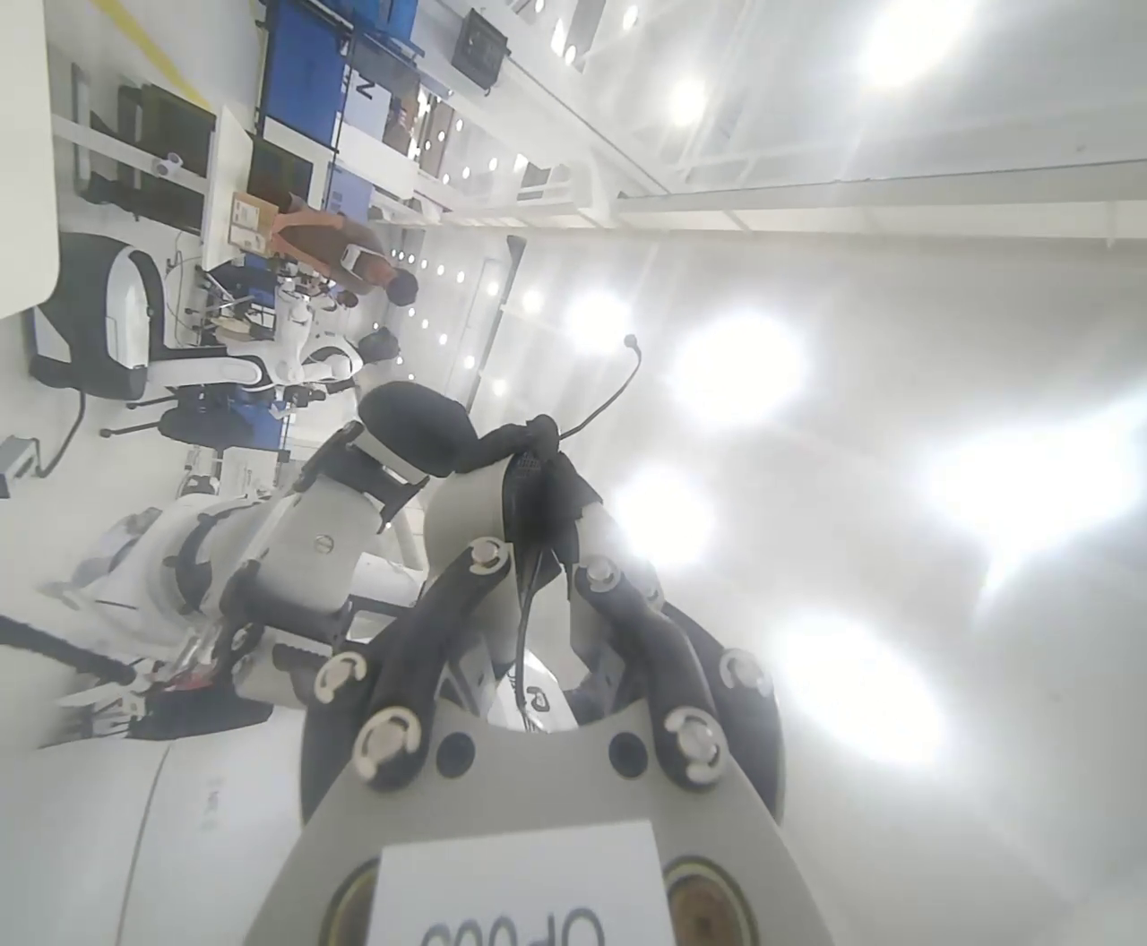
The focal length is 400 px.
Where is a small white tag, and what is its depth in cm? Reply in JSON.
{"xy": [591, 885], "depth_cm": 4.9}
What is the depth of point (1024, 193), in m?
2.943
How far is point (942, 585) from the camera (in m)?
3.227
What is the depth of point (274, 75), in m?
4.564
